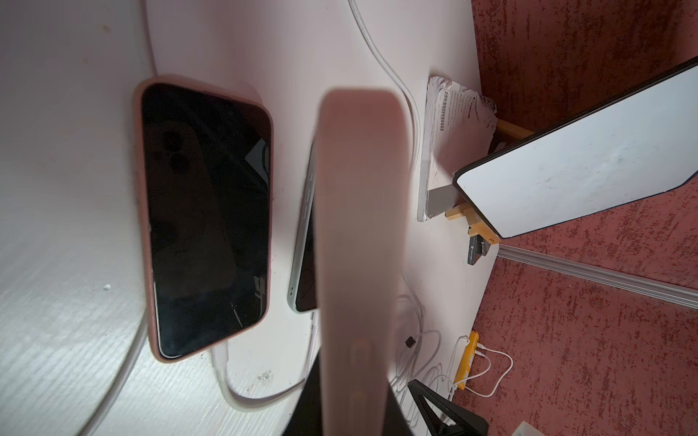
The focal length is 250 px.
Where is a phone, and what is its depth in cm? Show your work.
Pixel: (202, 130)
Edges: (201, 85), (208, 346)
Span in pixels = sqrt((208 - 201)^2 + (346 - 85)^2) = 261 px
Physical span ≈ 15.0 cm
Depth = focal length * physical span / span in pixels = 250 * 15.0 / 261 = 14.4 cm
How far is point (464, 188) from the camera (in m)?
0.33
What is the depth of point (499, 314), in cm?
80.4
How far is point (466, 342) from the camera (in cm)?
72.7
